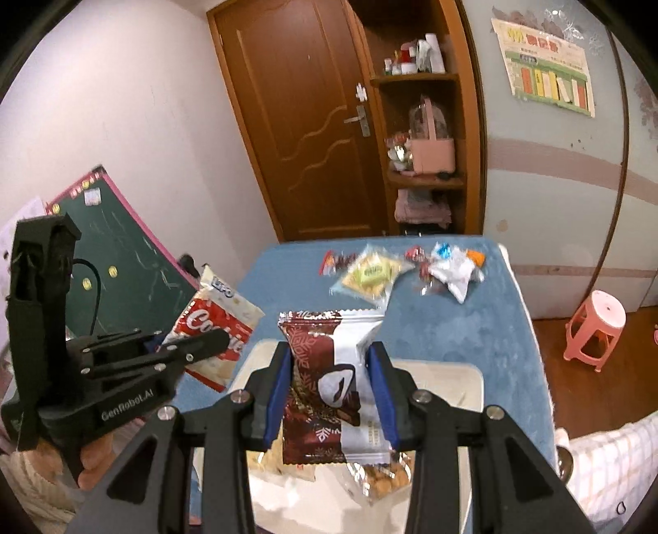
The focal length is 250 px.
| the point at [200, 191] z-depth | 1.159 m |
| camera-to-brown-and-white snack packet at [324, 390] distance | 0.109 m |
| deeper of the point at [315, 116] and the point at [429, 183] | the point at [315, 116] |
